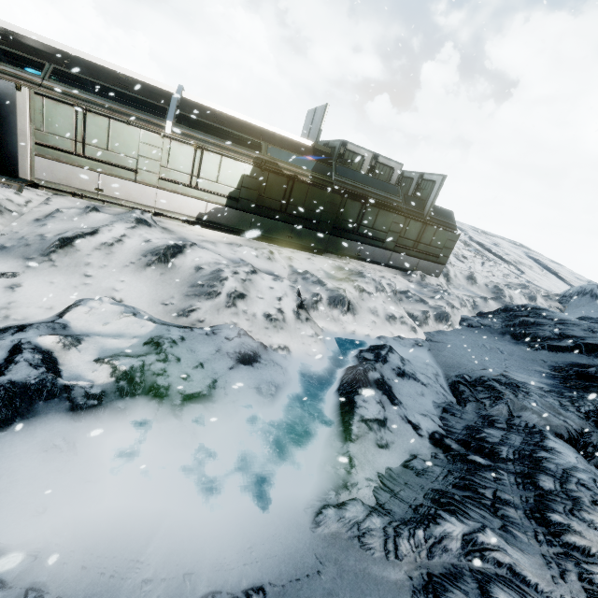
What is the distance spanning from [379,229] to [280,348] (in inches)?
372

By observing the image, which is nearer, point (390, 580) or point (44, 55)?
point (390, 580)

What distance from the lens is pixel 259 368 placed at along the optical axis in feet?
20.3

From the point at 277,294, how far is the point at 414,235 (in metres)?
9.60

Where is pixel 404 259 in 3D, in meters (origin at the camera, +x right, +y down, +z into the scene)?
(5.41, -2.04, 15.39)

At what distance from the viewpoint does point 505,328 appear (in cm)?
1193

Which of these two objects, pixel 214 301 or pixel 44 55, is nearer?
pixel 214 301

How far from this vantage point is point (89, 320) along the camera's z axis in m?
5.88

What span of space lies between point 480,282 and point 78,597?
71.6 feet

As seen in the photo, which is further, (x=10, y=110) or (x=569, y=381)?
(x=10, y=110)

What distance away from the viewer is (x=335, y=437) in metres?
5.19

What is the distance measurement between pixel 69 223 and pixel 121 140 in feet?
12.1

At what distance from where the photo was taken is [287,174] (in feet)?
40.0

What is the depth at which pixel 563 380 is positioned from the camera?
8344 millimetres

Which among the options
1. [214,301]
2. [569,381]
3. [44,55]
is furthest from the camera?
[44,55]

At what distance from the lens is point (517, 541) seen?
3434 millimetres

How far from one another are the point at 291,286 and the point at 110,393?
216 inches

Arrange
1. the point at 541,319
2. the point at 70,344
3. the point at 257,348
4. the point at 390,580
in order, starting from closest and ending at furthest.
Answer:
the point at 390,580
the point at 70,344
the point at 257,348
the point at 541,319

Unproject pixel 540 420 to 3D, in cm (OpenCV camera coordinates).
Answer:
(472, 238, 585)

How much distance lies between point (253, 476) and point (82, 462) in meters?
2.19

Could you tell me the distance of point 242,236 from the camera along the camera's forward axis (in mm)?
12570

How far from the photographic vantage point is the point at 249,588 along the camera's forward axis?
2959 millimetres

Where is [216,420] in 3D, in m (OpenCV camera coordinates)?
(-1.34, 1.98, 4.86)
